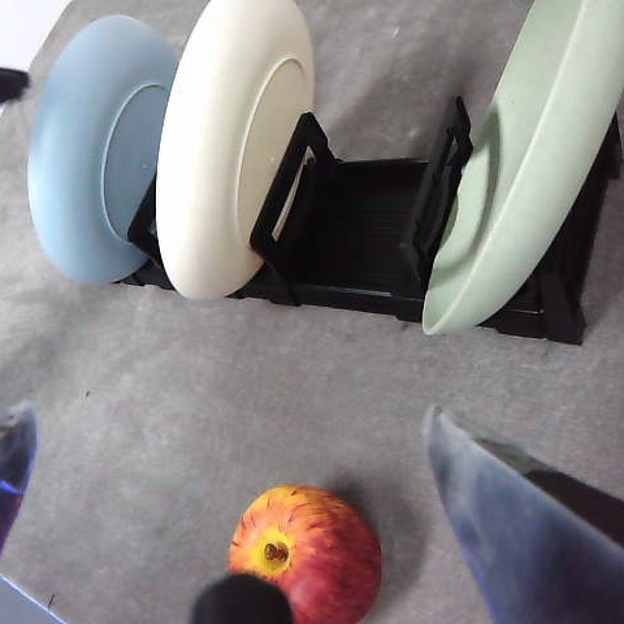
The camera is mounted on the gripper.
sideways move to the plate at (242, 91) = 0.5 cm right
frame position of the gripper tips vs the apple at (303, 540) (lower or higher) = higher
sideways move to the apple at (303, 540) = 3.3 cm right
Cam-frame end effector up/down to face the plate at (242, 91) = up
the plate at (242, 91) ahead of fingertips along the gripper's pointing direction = 20.4 cm
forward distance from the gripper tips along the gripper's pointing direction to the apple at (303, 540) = 10.2 cm
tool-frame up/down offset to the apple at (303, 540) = 12.7 cm down
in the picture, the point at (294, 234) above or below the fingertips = above
